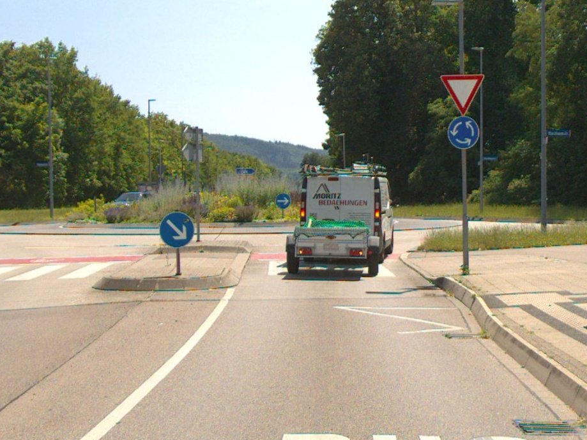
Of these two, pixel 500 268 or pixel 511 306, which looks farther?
pixel 500 268

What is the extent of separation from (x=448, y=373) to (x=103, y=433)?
3.70 meters

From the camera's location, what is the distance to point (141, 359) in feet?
32.9

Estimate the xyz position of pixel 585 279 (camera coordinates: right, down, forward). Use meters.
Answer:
(4.71, 0.91, 16.41)

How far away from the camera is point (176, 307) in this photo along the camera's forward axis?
48.6 ft

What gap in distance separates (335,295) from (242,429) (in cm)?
969

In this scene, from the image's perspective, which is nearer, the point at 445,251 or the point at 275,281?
the point at 275,281

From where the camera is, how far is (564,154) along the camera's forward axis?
6447cm

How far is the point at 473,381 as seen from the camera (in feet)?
29.5

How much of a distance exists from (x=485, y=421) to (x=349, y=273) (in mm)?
13355

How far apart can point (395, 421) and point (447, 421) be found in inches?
15.2

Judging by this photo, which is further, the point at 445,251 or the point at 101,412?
the point at 445,251

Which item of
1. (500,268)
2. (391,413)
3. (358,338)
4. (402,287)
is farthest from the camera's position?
(500,268)

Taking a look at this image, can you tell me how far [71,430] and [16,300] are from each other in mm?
9987

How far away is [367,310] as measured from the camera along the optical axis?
14592mm

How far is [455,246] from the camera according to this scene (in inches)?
1075

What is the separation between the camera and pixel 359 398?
320 inches

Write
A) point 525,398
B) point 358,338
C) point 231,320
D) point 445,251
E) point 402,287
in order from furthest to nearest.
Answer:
point 445,251 > point 402,287 > point 231,320 > point 358,338 > point 525,398

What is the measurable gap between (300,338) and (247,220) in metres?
26.9

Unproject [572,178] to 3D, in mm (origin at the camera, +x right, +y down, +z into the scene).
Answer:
(17347, -2442, 63102)

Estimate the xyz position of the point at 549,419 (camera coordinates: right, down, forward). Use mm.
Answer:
(1847, 1376, 7351)

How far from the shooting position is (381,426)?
7.13 m

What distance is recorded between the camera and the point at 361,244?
1912 centimetres
